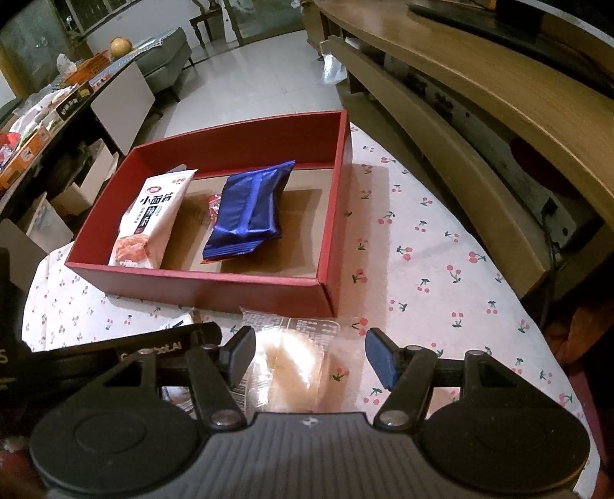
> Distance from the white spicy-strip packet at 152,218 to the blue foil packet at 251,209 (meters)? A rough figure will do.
0.11 meters.
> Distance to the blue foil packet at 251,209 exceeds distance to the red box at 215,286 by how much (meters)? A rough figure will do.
0.05 meters.
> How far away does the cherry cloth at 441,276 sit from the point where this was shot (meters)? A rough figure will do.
0.22 meters.
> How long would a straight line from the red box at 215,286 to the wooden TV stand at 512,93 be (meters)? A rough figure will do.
0.27 meters.
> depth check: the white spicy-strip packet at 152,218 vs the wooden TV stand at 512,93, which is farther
The white spicy-strip packet.
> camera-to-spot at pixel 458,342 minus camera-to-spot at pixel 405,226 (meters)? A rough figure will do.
-0.06 meters.
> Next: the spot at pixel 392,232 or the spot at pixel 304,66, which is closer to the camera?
The spot at pixel 392,232.
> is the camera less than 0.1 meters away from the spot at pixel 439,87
No.
